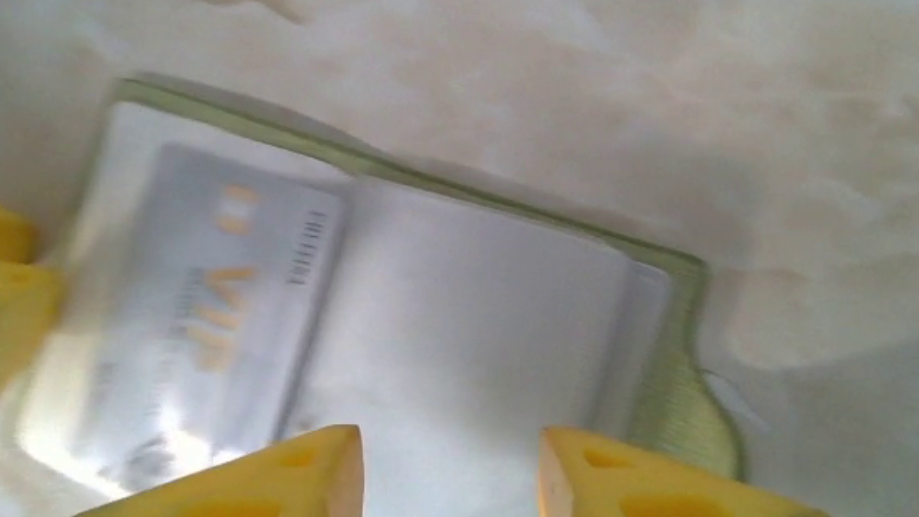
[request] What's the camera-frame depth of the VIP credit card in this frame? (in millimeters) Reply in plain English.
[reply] From the lens, the VIP credit card is about 158 mm away.
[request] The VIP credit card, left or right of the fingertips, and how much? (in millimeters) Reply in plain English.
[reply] Centering the tool tip on the VIP credit card calls for a sideways translation of 60 mm to the left.
